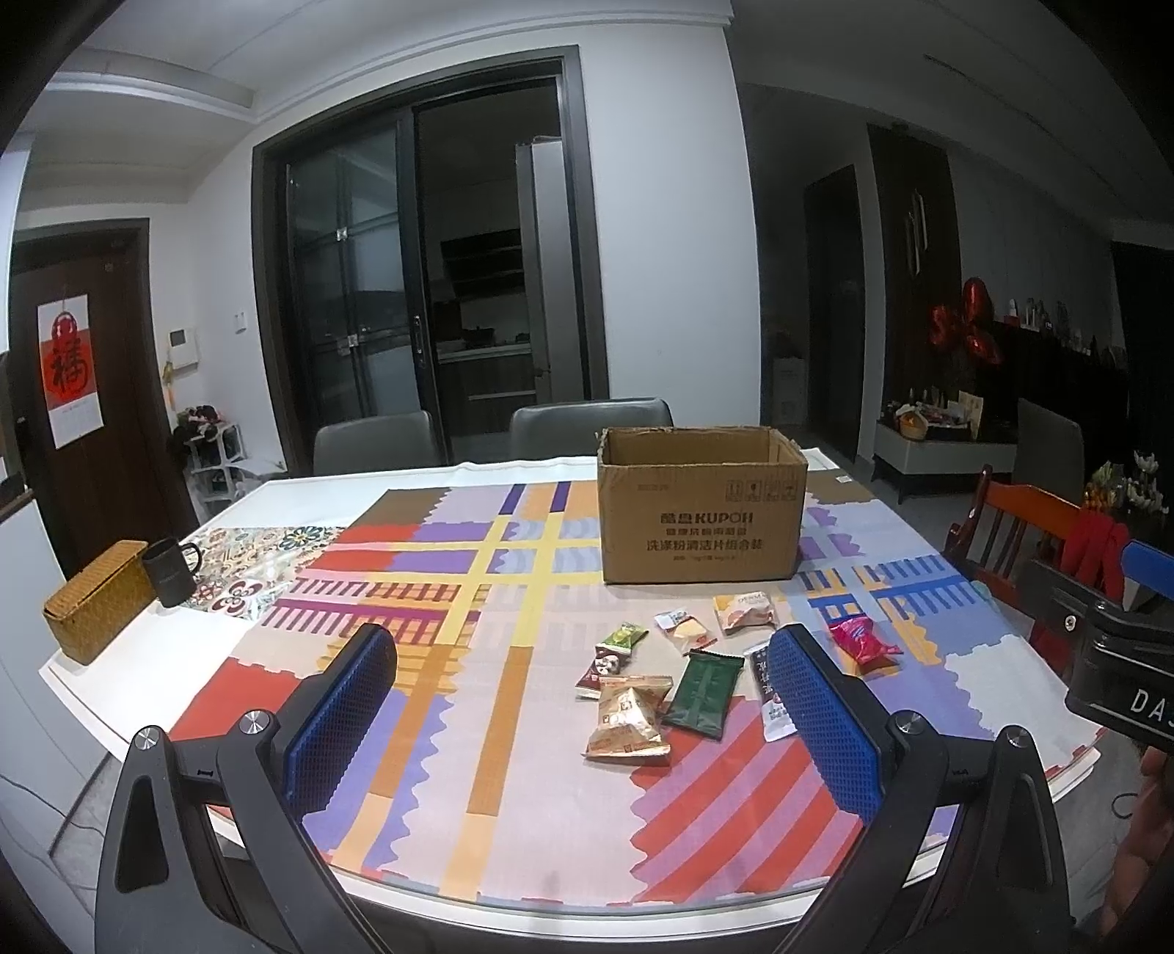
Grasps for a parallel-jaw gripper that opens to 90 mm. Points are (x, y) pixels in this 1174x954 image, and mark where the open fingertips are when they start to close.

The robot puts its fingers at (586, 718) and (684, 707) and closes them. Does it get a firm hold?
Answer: Yes

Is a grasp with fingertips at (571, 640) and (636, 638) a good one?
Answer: No

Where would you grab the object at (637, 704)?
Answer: [[583, 700], [684, 688]]

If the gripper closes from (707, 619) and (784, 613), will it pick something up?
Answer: Yes

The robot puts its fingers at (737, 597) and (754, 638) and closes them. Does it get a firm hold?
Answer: Yes

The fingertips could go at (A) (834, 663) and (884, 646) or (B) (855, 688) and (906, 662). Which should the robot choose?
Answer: A

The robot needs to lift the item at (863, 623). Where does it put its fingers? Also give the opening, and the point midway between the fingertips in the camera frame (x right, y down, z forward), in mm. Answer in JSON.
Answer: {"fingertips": [[832, 658], [885, 638]], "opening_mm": 74, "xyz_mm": [281, 151, 376]}

